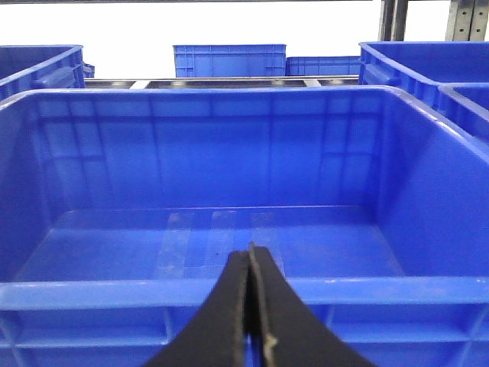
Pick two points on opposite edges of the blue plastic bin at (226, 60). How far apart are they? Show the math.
Physical size: about 36.7 cm
Edge pixels: (175, 61), (285, 60)
Size in the image = sqrt((285 - 175)^2 + (61 - 60)^2) = 110 px
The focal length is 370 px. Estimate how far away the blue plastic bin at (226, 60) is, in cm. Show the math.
Depth = focal length * physical size / size in the image = 370 * 36.7 / 110 = 123.4 cm
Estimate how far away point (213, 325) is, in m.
0.075
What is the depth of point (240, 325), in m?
0.075
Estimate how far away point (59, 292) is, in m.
0.174
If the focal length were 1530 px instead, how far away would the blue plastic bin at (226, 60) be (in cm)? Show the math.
Depth = focal length * physical size / size in the image = 1530 * 36.7 / 110 = 510.5 cm
